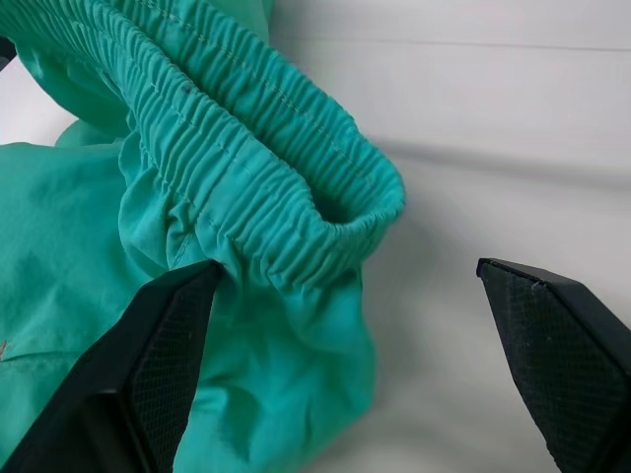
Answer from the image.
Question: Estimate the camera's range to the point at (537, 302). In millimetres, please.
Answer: 79

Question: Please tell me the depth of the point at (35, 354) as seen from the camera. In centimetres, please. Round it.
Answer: 12

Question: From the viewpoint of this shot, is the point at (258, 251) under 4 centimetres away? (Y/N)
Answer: N.

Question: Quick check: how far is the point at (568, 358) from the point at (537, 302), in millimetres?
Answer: 12

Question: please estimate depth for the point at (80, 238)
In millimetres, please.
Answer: 128

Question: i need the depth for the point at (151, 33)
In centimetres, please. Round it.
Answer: 10

